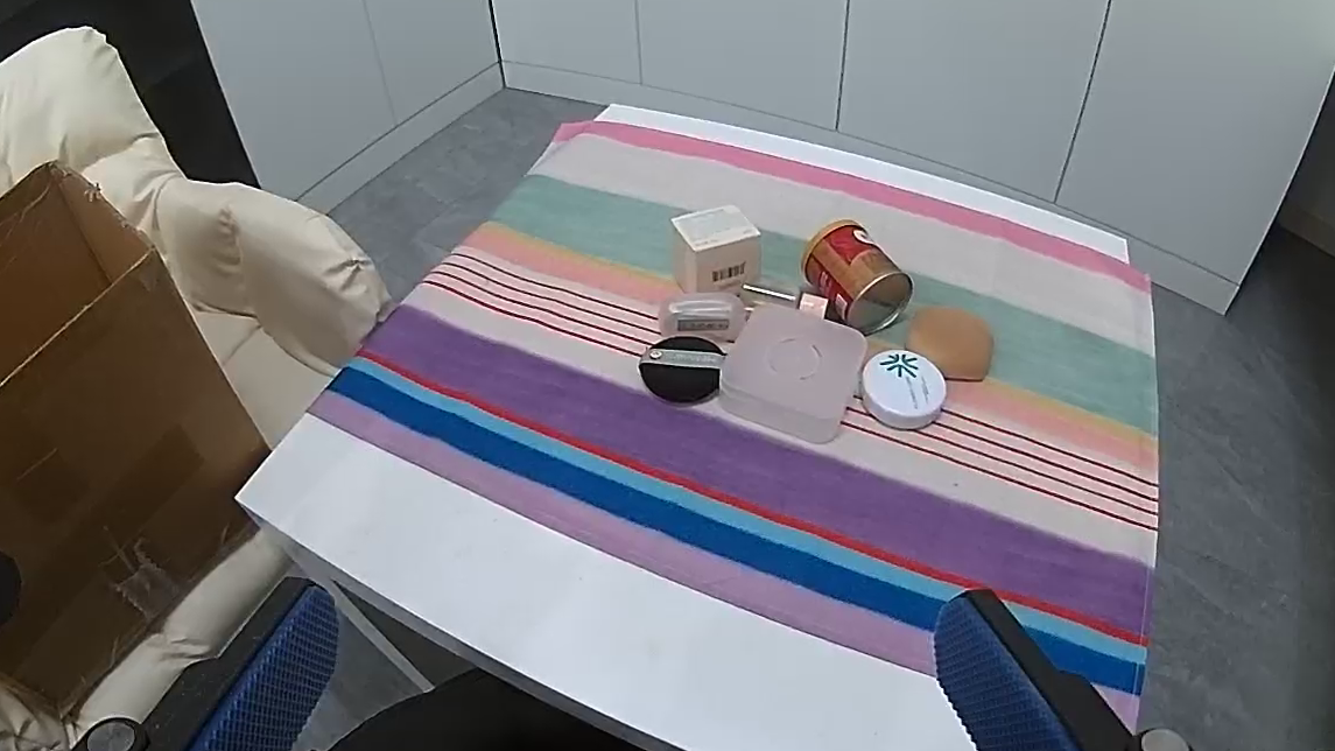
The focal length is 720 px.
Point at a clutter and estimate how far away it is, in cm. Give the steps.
Pixel: (793, 337)
Opposite edges: (733, 347), (853, 396)
Span in pixels = sqrt((853 - 733)^2 + (396 - 347)^2) = 130 px
Actual span ≈ 8.1 cm
Distance = focal length * actual span / span in pixels = 720 * 8.1 / 130 = 44.9 cm
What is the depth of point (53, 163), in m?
0.434
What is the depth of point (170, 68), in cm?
98.8
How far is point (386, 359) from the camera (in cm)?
49.8
